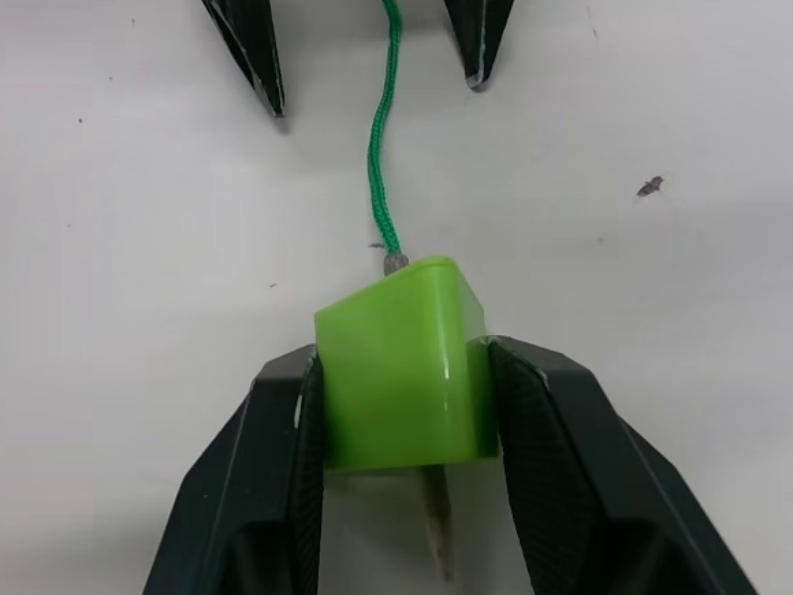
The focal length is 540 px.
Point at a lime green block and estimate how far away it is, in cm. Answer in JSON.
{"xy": [399, 367], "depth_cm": 8.0}
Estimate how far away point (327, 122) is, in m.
0.116
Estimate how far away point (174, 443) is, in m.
0.094
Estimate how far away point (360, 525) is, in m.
0.089
